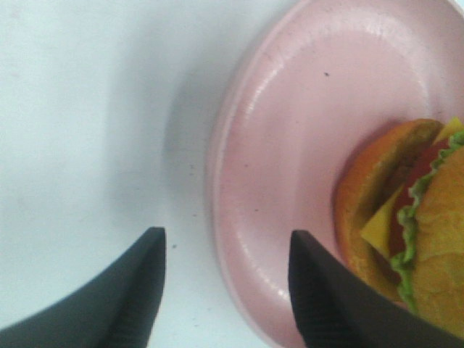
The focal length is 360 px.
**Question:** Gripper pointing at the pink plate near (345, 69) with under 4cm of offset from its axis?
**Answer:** no

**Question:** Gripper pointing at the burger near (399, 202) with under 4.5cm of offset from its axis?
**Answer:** no

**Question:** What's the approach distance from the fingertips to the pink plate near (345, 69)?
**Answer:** 11.1cm

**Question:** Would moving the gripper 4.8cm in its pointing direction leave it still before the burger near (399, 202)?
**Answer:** yes

